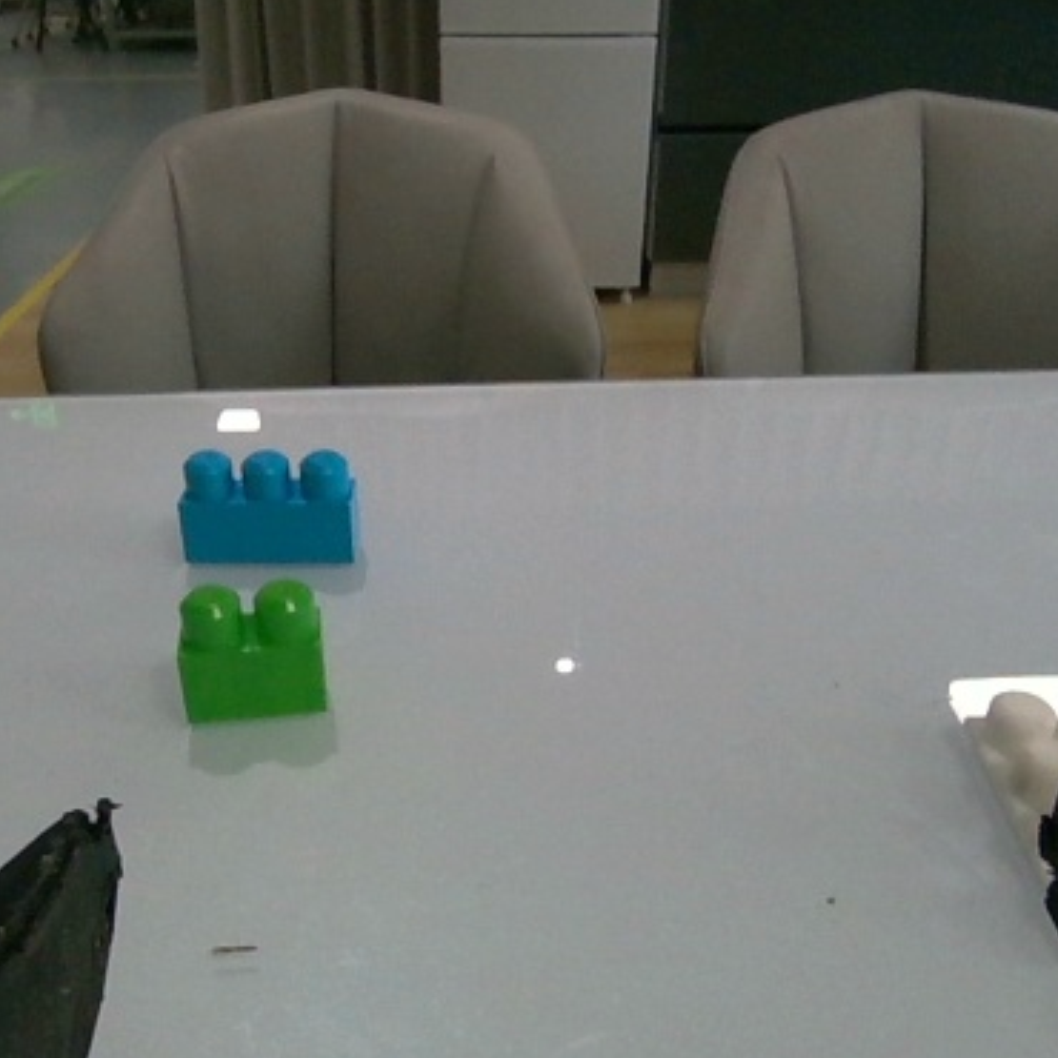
- the blue brick at (258, 518), width
Give it in inches.
= 2.5
- Determine the length of the blue brick at (258, 518). Give it in inches.
= 3.8
- how far away is the blue brick at (258, 518) from the camera in this shot
Give it in inches.
= 24.5
